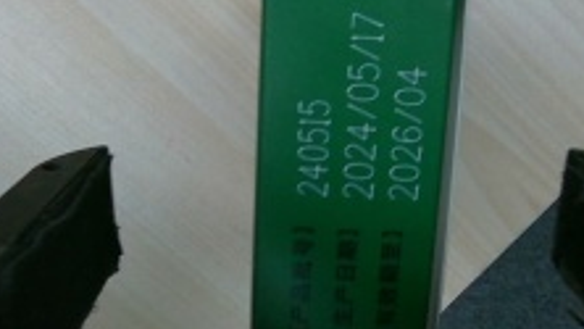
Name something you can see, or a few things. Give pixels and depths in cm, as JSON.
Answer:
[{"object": "green carton", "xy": [359, 209], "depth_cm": 8.3}]

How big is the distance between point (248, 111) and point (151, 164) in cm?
4.4

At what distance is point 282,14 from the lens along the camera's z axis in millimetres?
77

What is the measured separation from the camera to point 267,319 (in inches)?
3.43

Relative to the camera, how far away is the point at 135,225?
0.230 metres

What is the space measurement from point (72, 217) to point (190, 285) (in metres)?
0.163

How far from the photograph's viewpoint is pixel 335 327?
0.286 ft

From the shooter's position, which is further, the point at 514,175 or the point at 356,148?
the point at 514,175

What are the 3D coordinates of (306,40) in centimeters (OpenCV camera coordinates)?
(0.2, -1.7, 7.8)

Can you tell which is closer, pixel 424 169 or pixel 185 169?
pixel 424 169

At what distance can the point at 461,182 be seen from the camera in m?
0.231

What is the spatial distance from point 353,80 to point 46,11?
171 mm

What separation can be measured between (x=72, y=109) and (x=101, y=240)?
0.143 meters

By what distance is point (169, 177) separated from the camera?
8.90 inches

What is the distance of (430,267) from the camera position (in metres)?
0.085

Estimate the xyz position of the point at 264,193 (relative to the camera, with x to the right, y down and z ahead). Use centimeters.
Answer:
(-0.4, 0.4, 8.3)

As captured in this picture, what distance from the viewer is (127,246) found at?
0.760 feet
